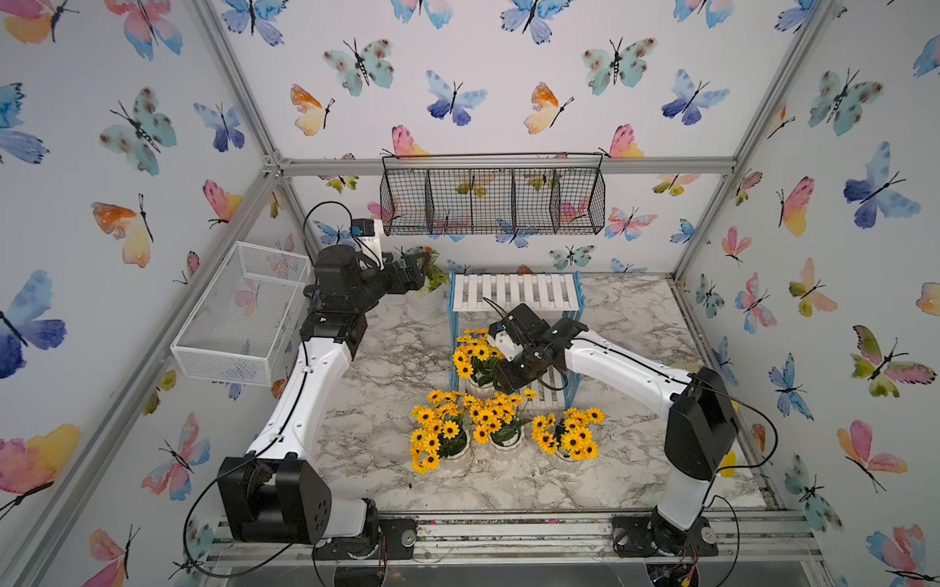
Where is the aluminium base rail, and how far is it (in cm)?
(519, 536), 76.6 cm
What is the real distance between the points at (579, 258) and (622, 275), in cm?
16.1
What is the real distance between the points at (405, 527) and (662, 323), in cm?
88.1
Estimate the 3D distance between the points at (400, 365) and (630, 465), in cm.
63.0
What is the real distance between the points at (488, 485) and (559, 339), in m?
0.418
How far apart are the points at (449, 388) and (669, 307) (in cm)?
75.7
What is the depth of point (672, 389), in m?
0.489
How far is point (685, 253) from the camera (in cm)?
118.8
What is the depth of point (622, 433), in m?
0.895
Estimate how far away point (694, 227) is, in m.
1.125
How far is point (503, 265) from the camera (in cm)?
125.1
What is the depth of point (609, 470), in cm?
84.4
